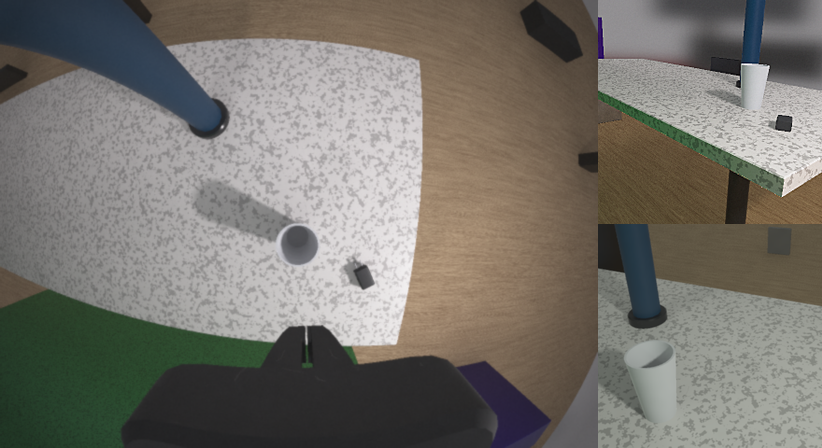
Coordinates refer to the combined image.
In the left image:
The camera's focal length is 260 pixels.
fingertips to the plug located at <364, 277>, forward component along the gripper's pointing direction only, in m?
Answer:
0.376
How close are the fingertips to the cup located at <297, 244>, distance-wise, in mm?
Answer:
393
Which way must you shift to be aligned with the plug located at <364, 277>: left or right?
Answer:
right
